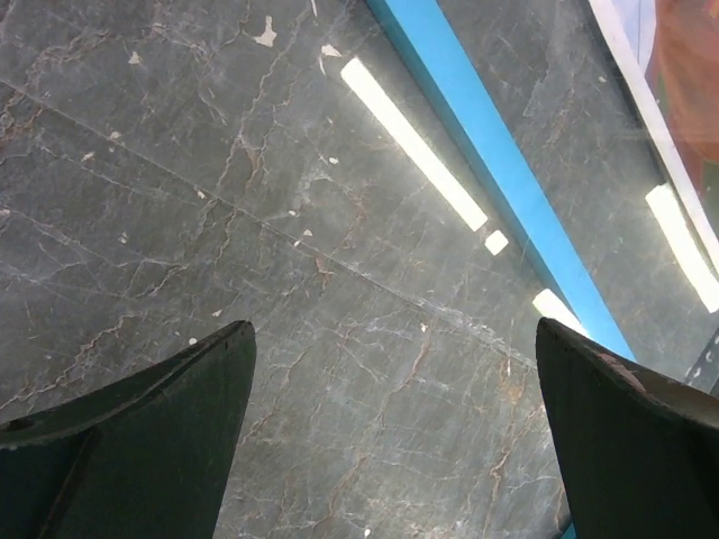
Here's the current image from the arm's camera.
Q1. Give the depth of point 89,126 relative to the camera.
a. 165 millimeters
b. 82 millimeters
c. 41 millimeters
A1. a. 165 millimeters

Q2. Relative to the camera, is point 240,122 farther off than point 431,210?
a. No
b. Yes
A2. a. No

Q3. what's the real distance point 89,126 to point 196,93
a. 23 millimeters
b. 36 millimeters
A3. b. 36 millimeters

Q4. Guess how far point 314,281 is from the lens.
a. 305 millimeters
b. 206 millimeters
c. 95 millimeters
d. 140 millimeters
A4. b. 206 millimeters

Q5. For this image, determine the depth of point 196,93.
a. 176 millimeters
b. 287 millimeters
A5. a. 176 millimeters

